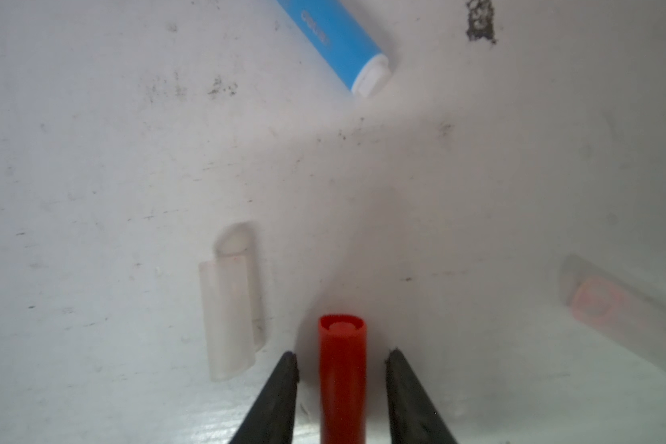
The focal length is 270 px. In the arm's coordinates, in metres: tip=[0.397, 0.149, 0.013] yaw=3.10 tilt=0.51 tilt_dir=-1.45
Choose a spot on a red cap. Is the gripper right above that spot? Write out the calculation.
Red cap: at (342, 382)
Where the gripper would land: (338, 364)
Gap right in the image ≈ 0.002 m
Gap up in the image ≈ -0.001 m
Image right, in the arm's axes = (cos(yaw), sin(yaw)) = (cos(3.10), sin(3.10)) = (-0.999, 0.042)
Image up, in the arm's axes = (-sin(yaw), cos(yaw)) = (-0.042, -0.999)
Move = gap right * image right + gap up * image up = 0.002 * (-0.999, 0.042) + (-0.001) * (-0.042, -0.999) = (-0.002, 0.001) m
New position = tip + move = (0.397, 0.149) + (-0.002, 0.001) = (0.395, 0.150) m
Distance to move = sqrt((-0.002)^2 + 0.001^2) = 0.002 m
Lined up (within 0.02 m)? 0.002 < 0.02, so yes
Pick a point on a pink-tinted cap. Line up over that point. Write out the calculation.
Pink-tinted cap: at (624, 311)
Where the gripper would land: (338, 364)
Gap right in the image ≈ 0.097 m
Gap up in the image ≈ 0.019 m
Image right, in the arm's axes = (cos(yaw), sin(yaw)) = (cos(3.10), sin(3.10)) = (-0.999, 0.042)
Image up, in the arm's axes = (-sin(yaw), cos(yaw)) = (-0.042, -0.999)
Move = gap right * image right + gap up * image up = 0.097 * (-0.999, 0.042) + 0.019 * (-0.042, -0.999) = (-0.098, -0.015) m
New position = tip + move = (0.397, 0.149) + (-0.098, -0.015) = (0.299, 0.134) m
Distance to move = sqrt((-0.098)^2 + (-0.015)^2) = 0.099 m
Lined up to begin with (within 0.02 m)? 0.099 >= 0.02, so no
